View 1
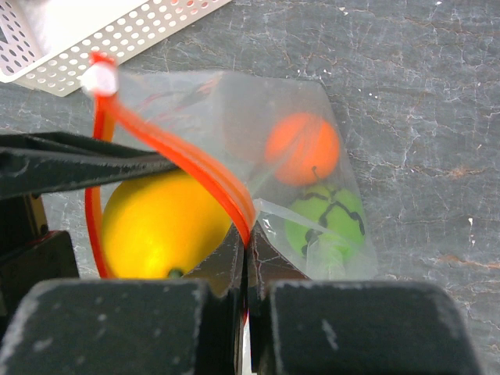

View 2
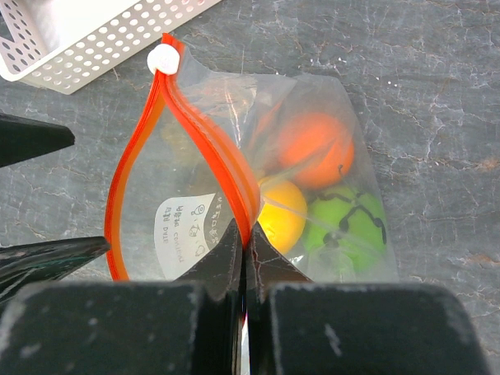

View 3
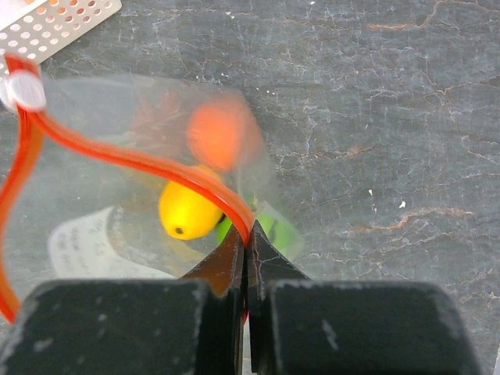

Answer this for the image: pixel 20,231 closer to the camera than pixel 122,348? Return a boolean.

false

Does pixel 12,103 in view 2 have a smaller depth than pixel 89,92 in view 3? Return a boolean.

false

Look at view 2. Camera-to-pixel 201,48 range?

approx. 38.7 cm

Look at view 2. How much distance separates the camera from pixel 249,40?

approx. 37.8 cm

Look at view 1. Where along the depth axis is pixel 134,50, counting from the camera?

approx. 37.6 cm

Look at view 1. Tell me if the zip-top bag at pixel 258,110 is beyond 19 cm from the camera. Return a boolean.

true

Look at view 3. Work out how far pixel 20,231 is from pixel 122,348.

approx. 41.5 cm

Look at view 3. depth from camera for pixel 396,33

approx. 40.2 cm

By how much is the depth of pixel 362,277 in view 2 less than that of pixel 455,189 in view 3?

5.8 cm

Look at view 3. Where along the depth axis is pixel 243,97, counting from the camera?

approx. 38.2 cm

